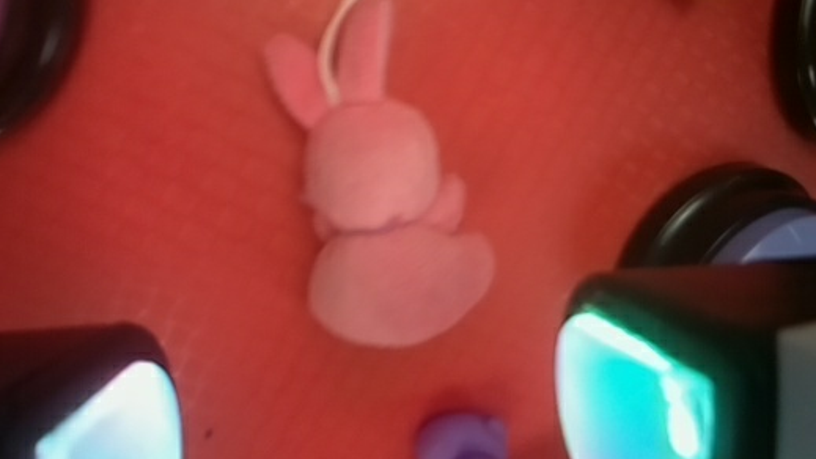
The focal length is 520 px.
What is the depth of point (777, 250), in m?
0.15
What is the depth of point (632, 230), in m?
0.17
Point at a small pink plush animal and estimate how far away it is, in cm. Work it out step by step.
Position in the image: (396, 277)
Edges: (306, 45), (425, 339)
Size in pixels = √((425 - 306)² + (339 - 45)²) = 317 px
True size ≈ 7.8 cm
Distance = focal length · true size / size in pixels = 520 · 7.8 / 317 = 12.8 cm
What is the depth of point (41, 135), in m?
0.13
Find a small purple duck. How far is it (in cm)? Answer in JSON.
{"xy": [459, 445], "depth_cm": 16.3}
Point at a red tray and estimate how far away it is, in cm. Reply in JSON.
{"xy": [576, 88], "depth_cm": 15.5}
